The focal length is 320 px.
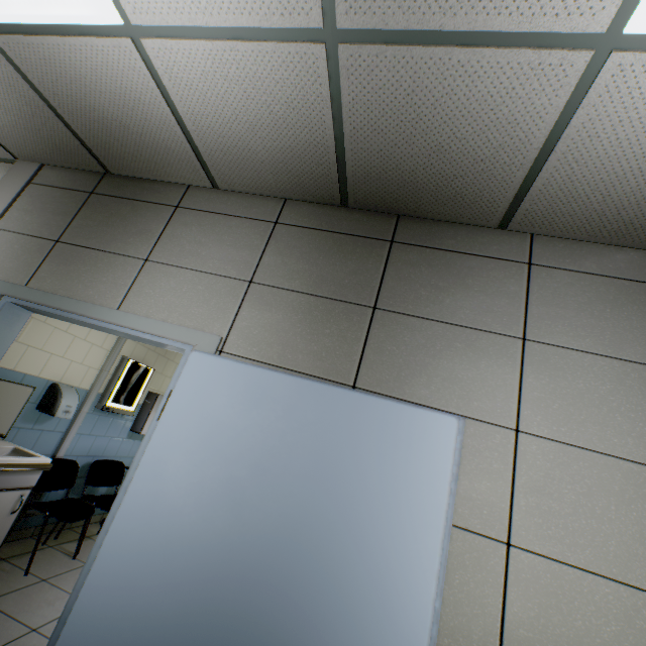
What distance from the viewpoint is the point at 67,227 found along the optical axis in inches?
98.4

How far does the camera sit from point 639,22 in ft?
3.45

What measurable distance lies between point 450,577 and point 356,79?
222 centimetres

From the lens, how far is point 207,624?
4.23ft

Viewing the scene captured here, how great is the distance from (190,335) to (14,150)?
2.53 metres

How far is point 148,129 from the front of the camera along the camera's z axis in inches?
82.5

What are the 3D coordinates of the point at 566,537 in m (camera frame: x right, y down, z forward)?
(1.04, 0.92, 1.38)

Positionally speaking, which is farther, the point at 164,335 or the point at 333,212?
the point at 333,212

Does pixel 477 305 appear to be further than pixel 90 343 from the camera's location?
No

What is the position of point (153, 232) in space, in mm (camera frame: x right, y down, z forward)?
(-1240, -663, 2369)

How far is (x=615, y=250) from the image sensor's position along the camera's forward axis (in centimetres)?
187

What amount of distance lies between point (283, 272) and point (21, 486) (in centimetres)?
293

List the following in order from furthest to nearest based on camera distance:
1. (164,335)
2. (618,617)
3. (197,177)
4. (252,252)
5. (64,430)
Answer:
(64,430) > (197,177) > (252,252) > (164,335) > (618,617)

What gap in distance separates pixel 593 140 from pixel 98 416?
204 inches

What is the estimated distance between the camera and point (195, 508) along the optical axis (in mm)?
1480

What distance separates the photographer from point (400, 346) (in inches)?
71.0

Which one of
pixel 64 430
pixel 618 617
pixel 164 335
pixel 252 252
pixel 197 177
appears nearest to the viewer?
pixel 618 617

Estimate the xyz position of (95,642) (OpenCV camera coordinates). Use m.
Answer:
(-0.95, 1.33, 1.34)

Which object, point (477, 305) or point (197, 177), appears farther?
point (197, 177)

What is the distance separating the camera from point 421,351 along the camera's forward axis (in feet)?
5.83

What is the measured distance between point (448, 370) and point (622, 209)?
120cm

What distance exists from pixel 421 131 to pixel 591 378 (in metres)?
1.49

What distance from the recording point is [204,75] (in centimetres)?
165
